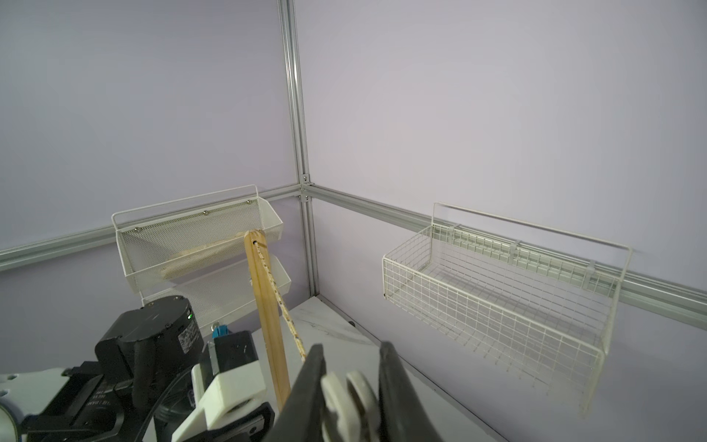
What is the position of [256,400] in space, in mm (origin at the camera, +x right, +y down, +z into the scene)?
(-63, 116, 167)

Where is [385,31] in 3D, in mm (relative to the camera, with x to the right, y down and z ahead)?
(71, -337, 485)

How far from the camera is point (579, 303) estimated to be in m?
0.359

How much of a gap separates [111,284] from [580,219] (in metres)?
0.894

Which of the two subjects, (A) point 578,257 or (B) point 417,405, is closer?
(B) point 417,405

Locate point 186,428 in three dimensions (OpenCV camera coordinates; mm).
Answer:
(-116, 141, 176)

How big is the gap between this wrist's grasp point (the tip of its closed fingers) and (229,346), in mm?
121

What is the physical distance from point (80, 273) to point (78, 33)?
17.28 inches

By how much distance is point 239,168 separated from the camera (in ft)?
2.295

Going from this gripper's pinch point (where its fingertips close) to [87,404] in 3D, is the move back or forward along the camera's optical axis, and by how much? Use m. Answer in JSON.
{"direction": "forward", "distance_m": 0.126}

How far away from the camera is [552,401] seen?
43.1cm

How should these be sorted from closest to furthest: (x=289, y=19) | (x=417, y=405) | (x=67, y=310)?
(x=417, y=405), (x=67, y=310), (x=289, y=19)

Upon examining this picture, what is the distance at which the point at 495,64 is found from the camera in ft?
1.196

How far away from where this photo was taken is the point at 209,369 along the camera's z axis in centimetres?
16.5

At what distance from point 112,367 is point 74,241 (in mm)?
460

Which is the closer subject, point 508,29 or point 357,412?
point 357,412

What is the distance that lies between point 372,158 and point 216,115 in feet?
1.350

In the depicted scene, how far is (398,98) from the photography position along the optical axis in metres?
0.502

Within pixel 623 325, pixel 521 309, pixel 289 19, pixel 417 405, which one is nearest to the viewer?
pixel 417 405

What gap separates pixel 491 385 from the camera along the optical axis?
0.511m

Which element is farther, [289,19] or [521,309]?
[289,19]

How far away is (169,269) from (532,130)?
0.687 m

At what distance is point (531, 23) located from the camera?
0.324 m

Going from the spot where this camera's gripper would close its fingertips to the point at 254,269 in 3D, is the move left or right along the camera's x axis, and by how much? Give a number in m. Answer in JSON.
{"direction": "left", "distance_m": 0.130}

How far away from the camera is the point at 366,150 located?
1.977ft

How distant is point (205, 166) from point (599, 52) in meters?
0.754

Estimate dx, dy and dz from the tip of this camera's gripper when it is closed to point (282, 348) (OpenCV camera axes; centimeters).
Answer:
(-11.4, 15.8, 32.2)
